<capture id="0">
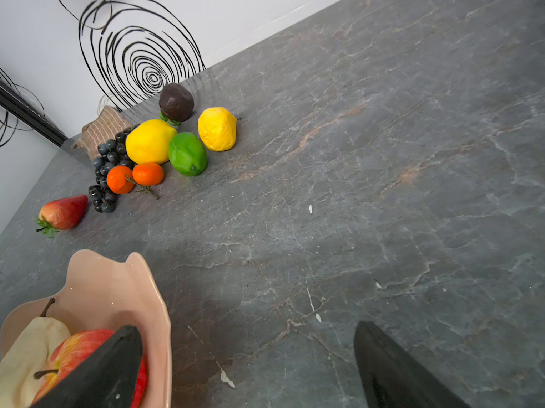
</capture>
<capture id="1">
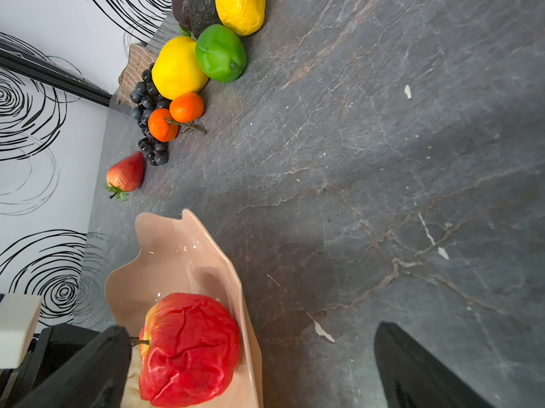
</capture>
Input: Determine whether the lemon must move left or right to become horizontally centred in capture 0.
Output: Right
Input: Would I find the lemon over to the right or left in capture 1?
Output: Left
